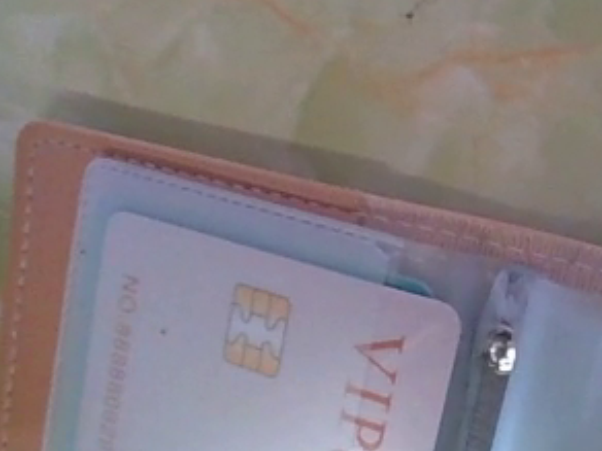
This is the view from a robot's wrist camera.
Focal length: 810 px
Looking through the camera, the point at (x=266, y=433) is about 11.4 cm away.
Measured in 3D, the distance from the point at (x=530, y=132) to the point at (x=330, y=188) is 2.8 cm.
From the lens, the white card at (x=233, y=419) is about 11.6 cm away.
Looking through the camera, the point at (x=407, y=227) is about 10.6 cm away.
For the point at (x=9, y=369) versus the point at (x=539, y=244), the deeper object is the point at (x=9, y=369).
